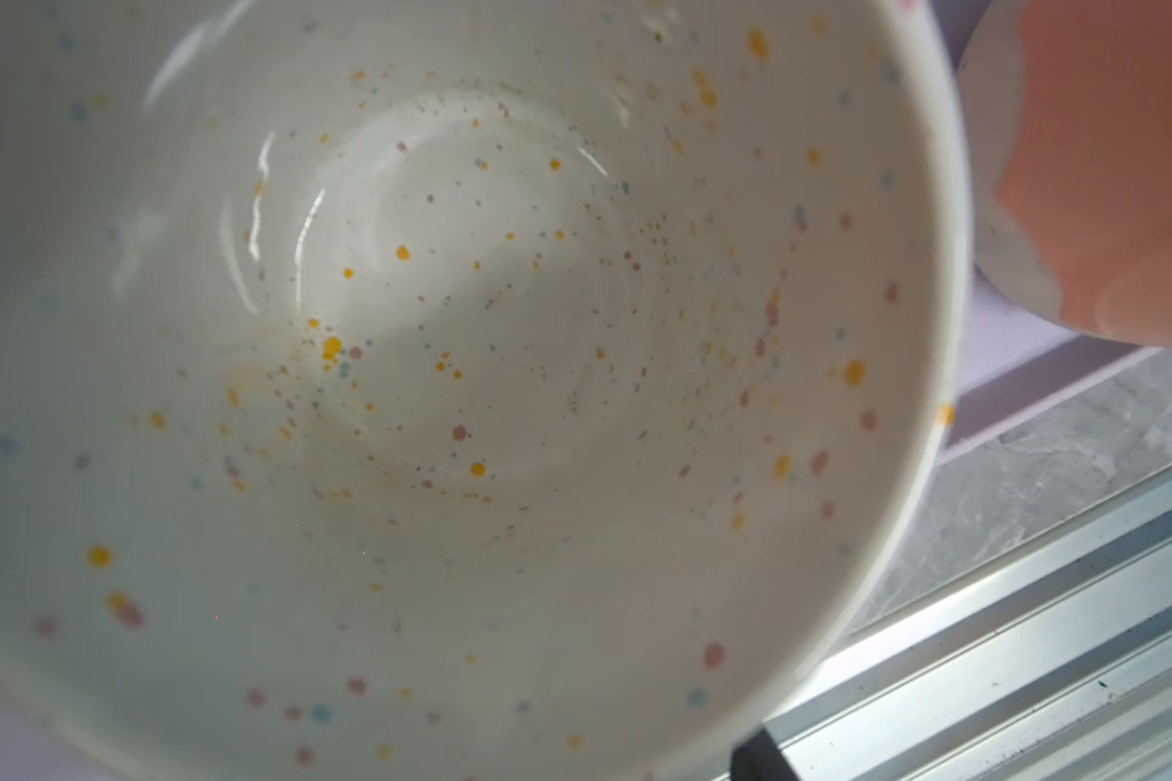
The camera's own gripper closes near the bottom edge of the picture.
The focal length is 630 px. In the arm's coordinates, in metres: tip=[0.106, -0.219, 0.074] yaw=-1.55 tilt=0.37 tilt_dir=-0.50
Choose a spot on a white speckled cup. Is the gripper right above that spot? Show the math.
White speckled cup: at (350, 313)
Spot straight below the gripper: (547, 575)
Gap right in the picture ≈ -0.040 m
Gap up in the picture ≈ 0.062 m
Picture right, in the arm's axes = (cos(yaw), sin(yaw)) = (cos(-1.55), sin(-1.55)) = (0.021, -1.000)
Picture up, in the arm's axes = (-sin(yaw), cos(yaw)) = (1.000, 0.021)
Move = gap right × picture right + gap up × picture up = -0.040 × (0.021, -1.000) + 0.062 × (1.000, 0.021) = (0.061, 0.041) m
Target = tip + move = (0.106, -0.219) + (0.061, 0.041) = (0.167, -0.178) m
Distance to move = √(0.061² + 0.041²) = 0.073 m
Lined up (within 0.02 m)? 0.073 ≥ 0.02, so no
